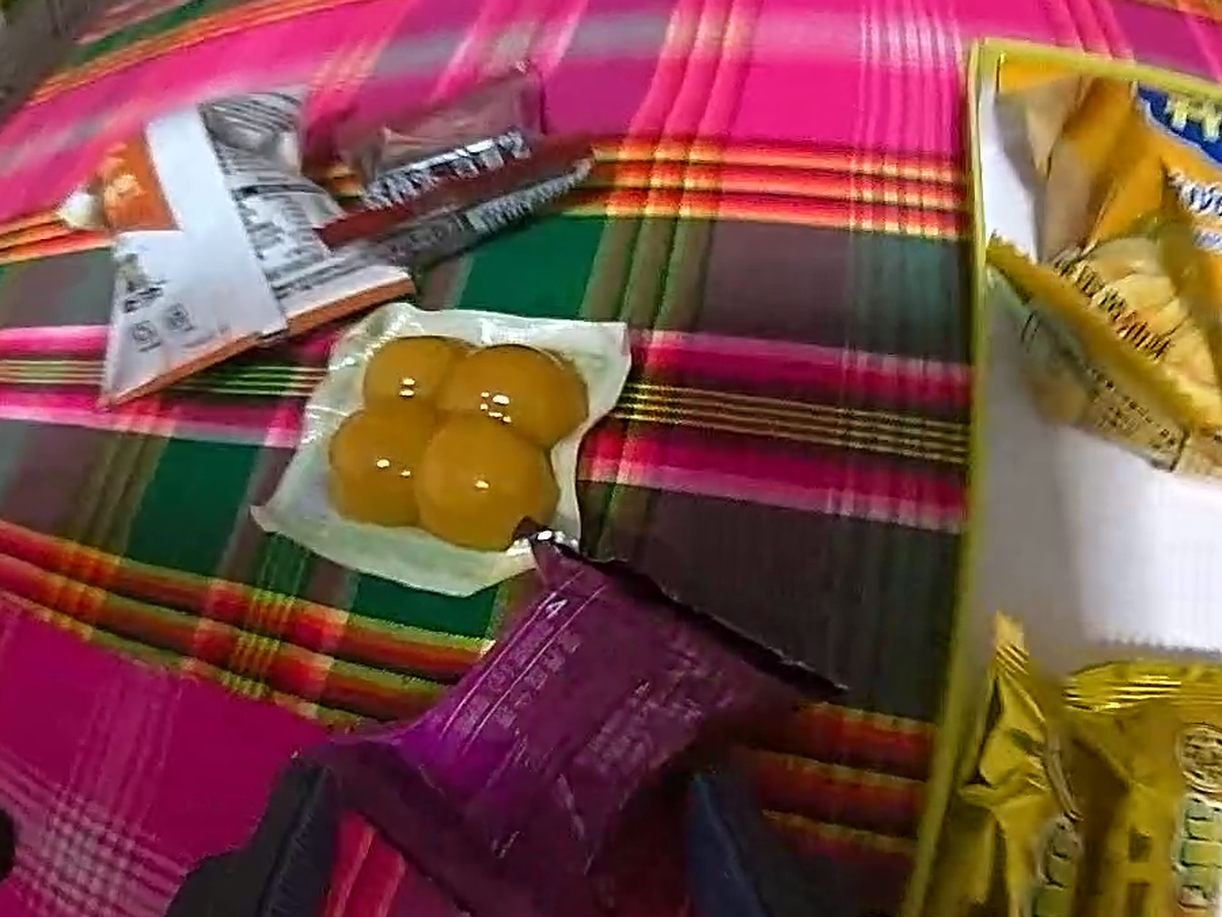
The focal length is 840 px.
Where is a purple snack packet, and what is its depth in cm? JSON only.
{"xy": [504, 791], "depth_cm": 12.0}
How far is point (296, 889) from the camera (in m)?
0.093
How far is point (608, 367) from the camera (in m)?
0.168
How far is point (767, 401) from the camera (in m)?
0.165
